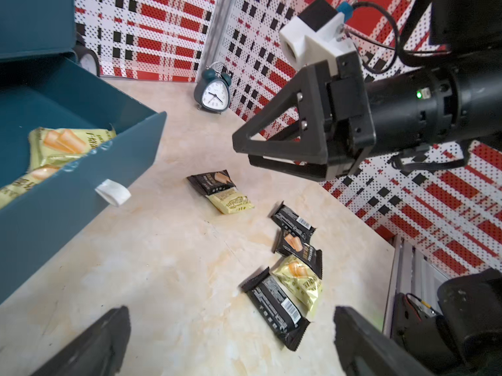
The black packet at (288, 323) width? That'd be about 42 mm.
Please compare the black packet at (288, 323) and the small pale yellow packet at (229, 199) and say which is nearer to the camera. The black packet, it seems.
